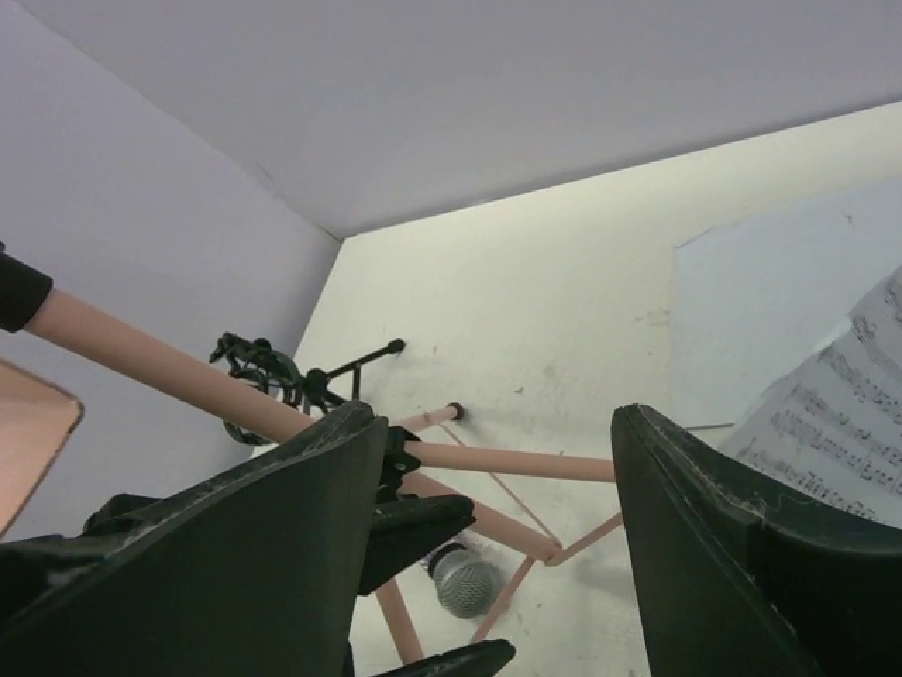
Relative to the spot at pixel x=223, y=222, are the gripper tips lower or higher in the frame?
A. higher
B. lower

B.

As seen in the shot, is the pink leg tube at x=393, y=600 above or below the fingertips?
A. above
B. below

B.

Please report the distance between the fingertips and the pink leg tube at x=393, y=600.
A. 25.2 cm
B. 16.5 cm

A.

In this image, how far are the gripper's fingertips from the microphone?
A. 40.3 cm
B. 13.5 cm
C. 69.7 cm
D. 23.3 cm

A.

